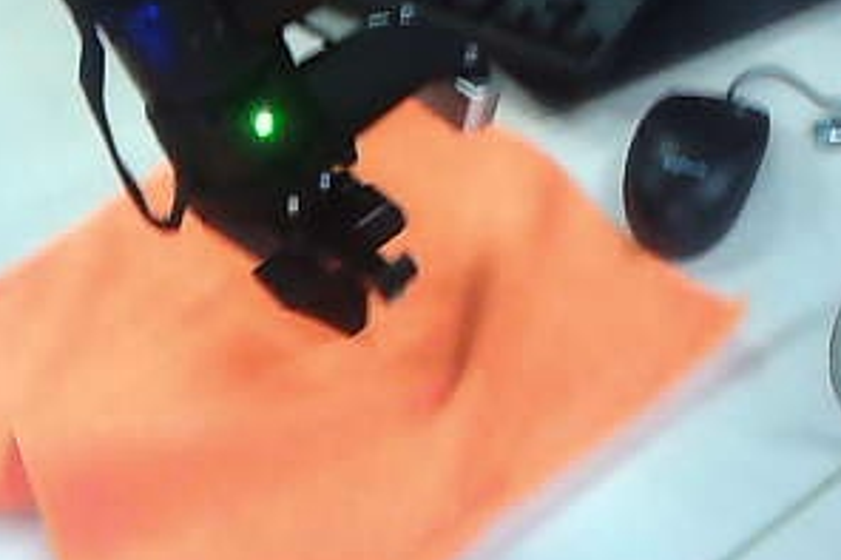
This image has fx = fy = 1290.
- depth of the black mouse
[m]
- About 0.604m
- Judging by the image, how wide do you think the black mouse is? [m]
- About 0.060m
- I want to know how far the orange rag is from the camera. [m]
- About 0.520m
